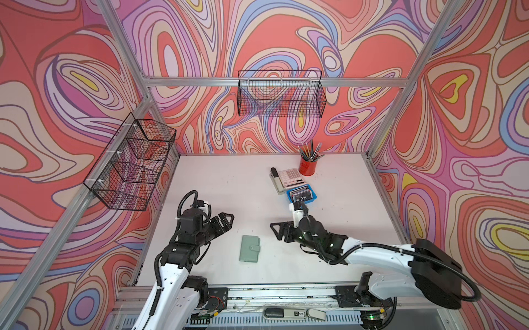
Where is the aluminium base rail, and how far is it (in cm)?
(246, 306), 73.8 cm
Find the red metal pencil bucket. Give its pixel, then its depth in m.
(305, 167), 1.076 m
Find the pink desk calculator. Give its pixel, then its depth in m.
(293, 178), 1.101 m
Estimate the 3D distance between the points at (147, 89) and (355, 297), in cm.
122.7
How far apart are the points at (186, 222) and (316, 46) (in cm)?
85.4
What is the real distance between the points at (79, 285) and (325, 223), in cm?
91.6
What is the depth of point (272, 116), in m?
1.111
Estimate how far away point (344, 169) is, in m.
1.175
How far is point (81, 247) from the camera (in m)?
0.616
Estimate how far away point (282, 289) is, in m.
0.778
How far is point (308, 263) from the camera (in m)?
0.835
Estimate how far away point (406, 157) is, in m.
0.963
